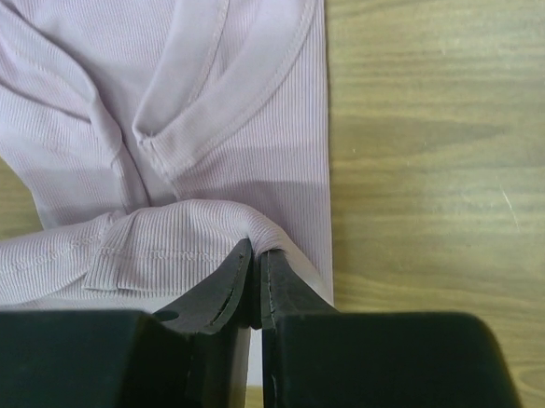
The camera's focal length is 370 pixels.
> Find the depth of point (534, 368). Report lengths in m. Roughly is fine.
Close to 0.20 m.
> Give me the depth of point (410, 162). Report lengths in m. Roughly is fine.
Somewhere near 0.18 m.
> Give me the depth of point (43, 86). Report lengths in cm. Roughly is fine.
Looks like 20 cm.
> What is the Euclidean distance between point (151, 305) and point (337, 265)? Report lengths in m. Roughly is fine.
I'd say 0.10 m.
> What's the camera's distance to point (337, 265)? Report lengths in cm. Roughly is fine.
It's about 21 cm away.
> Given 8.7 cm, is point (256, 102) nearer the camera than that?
No.
